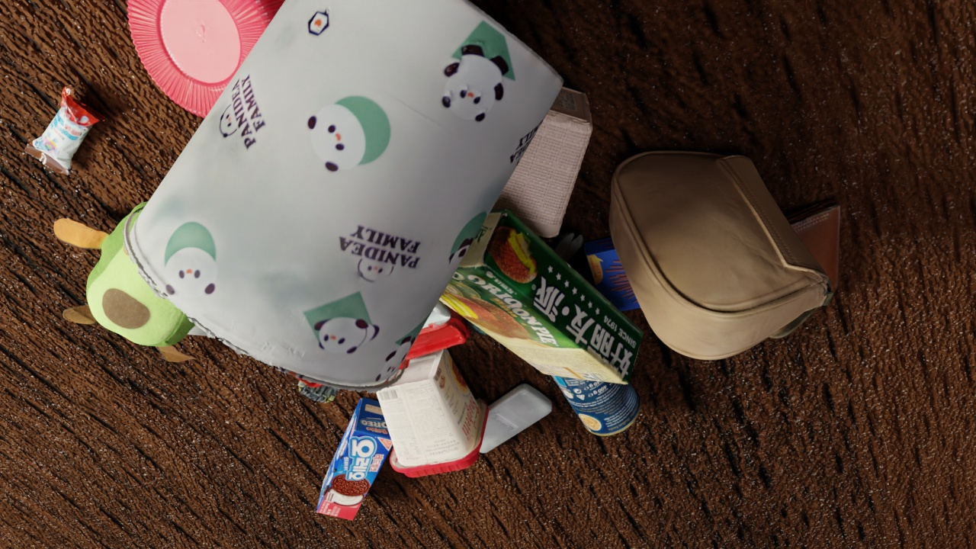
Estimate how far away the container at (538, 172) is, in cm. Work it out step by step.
Endpoints: (586, 96), (524, 221)
Real span ≈ 12.5 cm
Span in pixels = √((586 - 524)² + (221 - 96)²) = 140 px
Focal length ≈ 700 px
Distance from the camera = focal length × real span / span in pixels = 700 × 12.5 / 140 = 62.5 cm
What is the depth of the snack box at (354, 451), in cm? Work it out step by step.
Endpoints: (378, 401), (326, 515)
Real span ≈ 17.0 cm
Span in pixels = √((378 - 326)² + (515 - 401)²) = 125 px
Distance from the camera = focal length × real span / span in pixels = 700 × 17.0 / 125 = 95.2 cm
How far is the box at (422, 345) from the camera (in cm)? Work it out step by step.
Endpoints: (310, 386), (453, 311)
Real span ≈ 17.3 cm
Span in pixels = √((453 - 310)² + (386 - 311)²) = 161 px
Distance from the camera = focal length × real span / span in pixels = 700 × 17.3 / 161 = 75.2 cm
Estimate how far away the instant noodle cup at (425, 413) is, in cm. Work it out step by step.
Endpoints: (432, 354), (432, 474)
Real span ≈ 14.5 cm
Span in pixels = 474 - 354 = 120 px
Distance from the camera = focal length × real span / span in pixels = 700 × 14.5 / 120 = 84.6 cm
